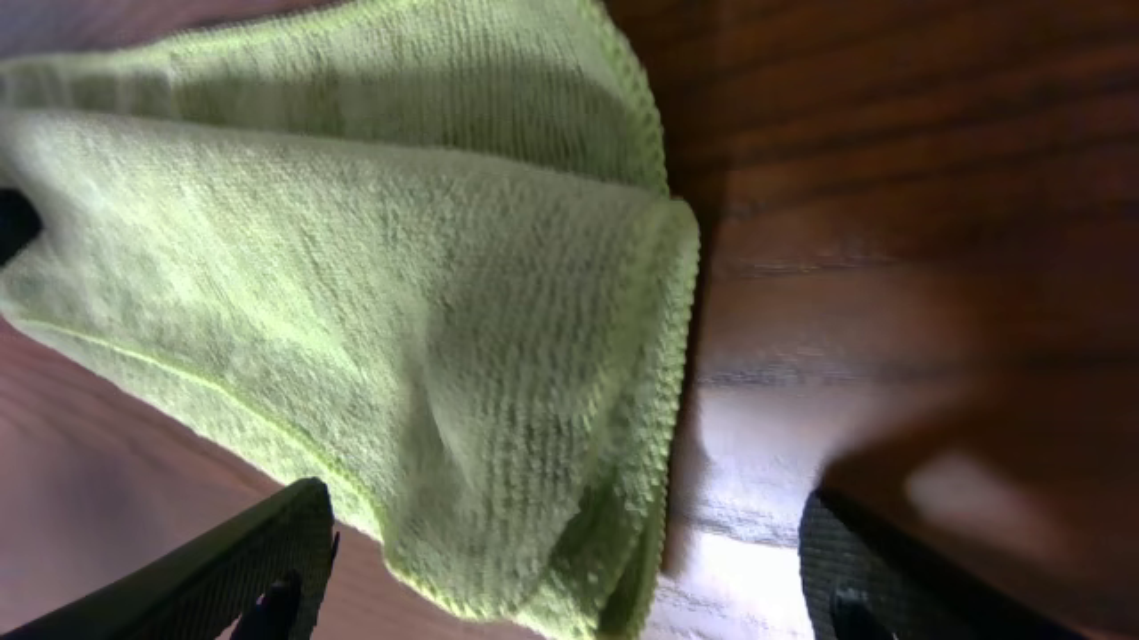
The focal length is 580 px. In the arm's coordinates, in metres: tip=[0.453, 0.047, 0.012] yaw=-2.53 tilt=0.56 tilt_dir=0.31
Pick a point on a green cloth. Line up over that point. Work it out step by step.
Green cloth: pixel (362, 258)
Spot straight below the gripper: (563, 529)
Offset right in the picture: about -0.039 m
Offset up in the picture: about 0.042 m
Picture right, in the arm's axes = (cos(yaw), sin(yaw)) = (cos(-2.53), sin(-2.53)) = (-0.819, -0.574)
Picture up, in the arm's axes = (-sin(yaw), cos(yaw)) = (0.574, -0.819)
Move = offset right * picture right + offset up * picture up = -0.039 * (-0.819, -0.574) + 0.042 * (0.574, -0.819) = (0.056, -0.012) m
New position = tip + move = (0.453, 0.047) + (0.056, -0.012) = (0.509, 0.035) m
Distance to move = sqrt(0.056^2 + (-0.012)^2) = 0.057 m
Lined up before the move (within 0.02 m)? 0.057 >= 0.02, so no
